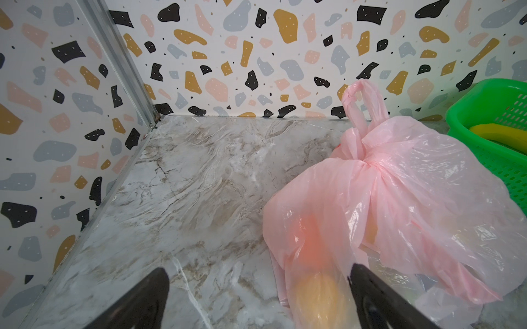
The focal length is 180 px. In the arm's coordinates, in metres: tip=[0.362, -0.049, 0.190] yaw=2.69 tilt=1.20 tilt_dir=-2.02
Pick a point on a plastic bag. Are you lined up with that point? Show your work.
Plastic bag: at (403, 194)
Where the gripper would land if lowered straight down: (262, 317)
Gap right in the image ≈ 0.125 m
Gap up in the image ≈ 0.066 m
Image right, in the arm's axes = (cos(yaw), sin(yaw)) = (cos(2.69), sin(2.69)) = (-0.900, 0.436)
Image up, in the arm's axes = (-sin(yaw), cos(yaw)) = (-0.436, -0.900)
Move = gap right · image right + gap up · image up = 0.125 · (-0.900, 0.436) + 0.066 · (-0.436, -0.900) = (-0.141, -0.005) m
Target = tip + move = (0.362, -0.049) + (-0.141, -0.005) = (0.221, -0.054) m
Distance to move = √((-0.141)² + (-0.005)²) = 0.141 m
Lined up (within 0.02 m)? 0.141 ≥ 0.02, so no
